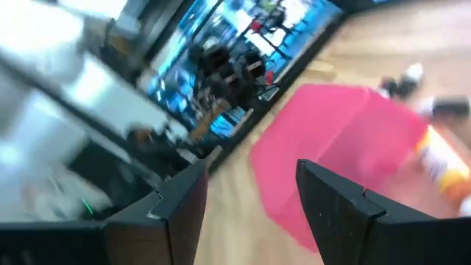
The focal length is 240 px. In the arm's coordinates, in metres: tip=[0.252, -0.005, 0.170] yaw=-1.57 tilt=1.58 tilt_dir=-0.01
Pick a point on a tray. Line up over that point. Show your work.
Tray: pixel (332, 147)
Going straight down, the gripper lands: below the picture
Gap right in the picture ≈ 0.018 m
Gap up in the picture ≈ 0.125 m
Picture right, in the arm's axes = (cos(yaw), sin(yaw)) = (cos(-1.57), sin(-1.57)) = (0.001, -1.000)
Picture up, in the arm's axes = (-sin(yaw), cos(yaw)) = (1.000, 0.001)
Move = gap right × picture right + gap up × picture up = 0.018 × (0.001, -1.000) + 0.125 × (1.000, 0.001) = (0.125, -0.018) m
Target = tip + move = (0.252, -0.005) + (0.125, -0.018) = (0.377, -0.023) m
Length of the move = √(0.125² + (-0.018)²) = 0.126 m
Lined up before moving (within 0.02 m)? 0.126 ≥ 0.02, so no
